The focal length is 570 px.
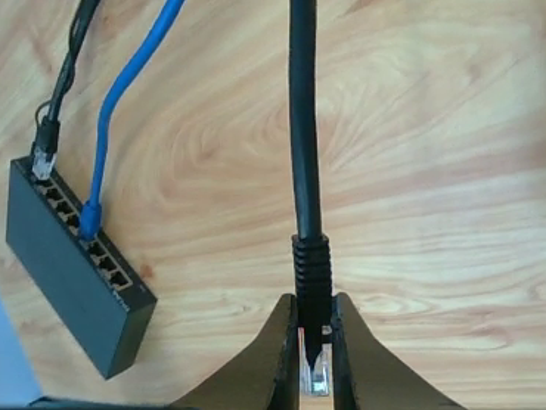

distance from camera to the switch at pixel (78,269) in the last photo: 43 centimetres
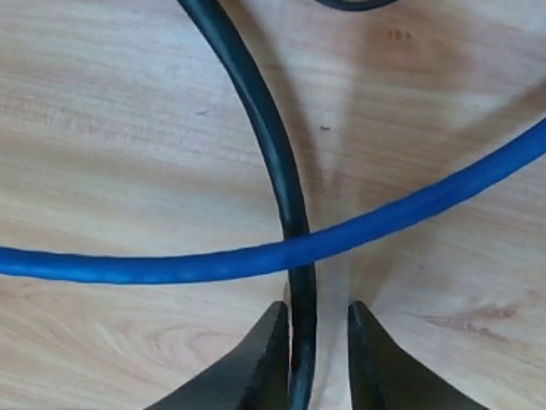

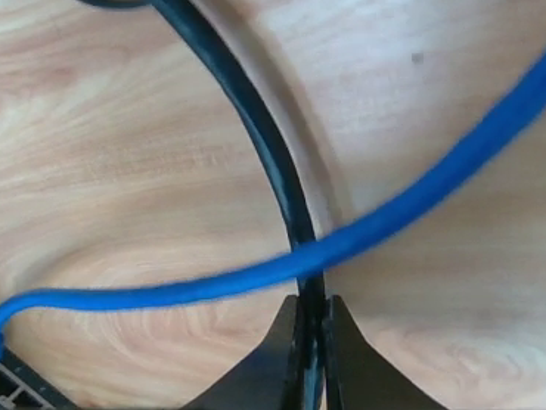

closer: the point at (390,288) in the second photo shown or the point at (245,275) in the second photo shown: the point at (245,275) in the second photo shown
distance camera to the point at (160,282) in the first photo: 40 centimetres
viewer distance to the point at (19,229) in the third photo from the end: 48 centimetres
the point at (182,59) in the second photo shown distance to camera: 12 centimetres
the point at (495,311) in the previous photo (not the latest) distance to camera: 14 centimetres
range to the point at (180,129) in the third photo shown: 14 centimetres
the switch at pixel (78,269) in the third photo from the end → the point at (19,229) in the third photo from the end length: 9 centimetres
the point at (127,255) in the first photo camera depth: 42 centimetres
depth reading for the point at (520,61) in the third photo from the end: 19 centimetres
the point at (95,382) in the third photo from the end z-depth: 55 centimetres
